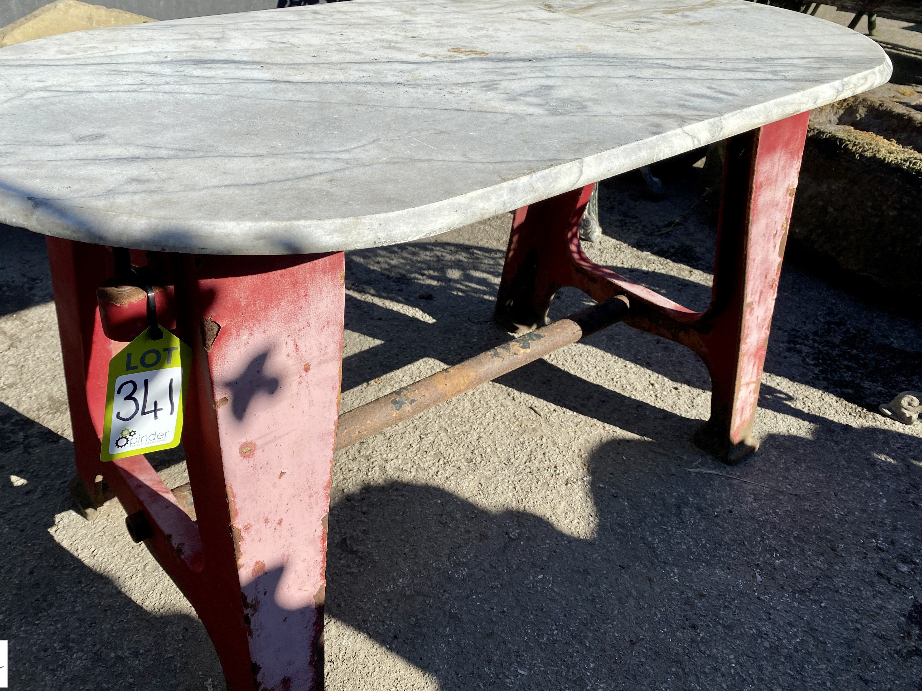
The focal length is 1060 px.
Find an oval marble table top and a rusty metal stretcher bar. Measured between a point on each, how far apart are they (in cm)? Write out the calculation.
Oval marble table top: pixel (362, 110), depth ≈ 112.8 cm
Rusty metal stretcher bar: pixel (445, 386), depth ≈ 147.8 cm
Offset across the image ≈ 33.6 cm
Depth offset = 147.8 − 112.8 = 35.0 cm
Distance = √(offset across the image² + depth offset²) = √(33.6² + 35.0²) = 48.5 cm
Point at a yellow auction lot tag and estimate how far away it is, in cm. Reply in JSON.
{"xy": [146, 396], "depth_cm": 103.7}
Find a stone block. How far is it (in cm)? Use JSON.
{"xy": [54, 24], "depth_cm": 234.4}
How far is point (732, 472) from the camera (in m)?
1.672
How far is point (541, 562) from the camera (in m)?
1.485
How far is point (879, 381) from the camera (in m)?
1.930
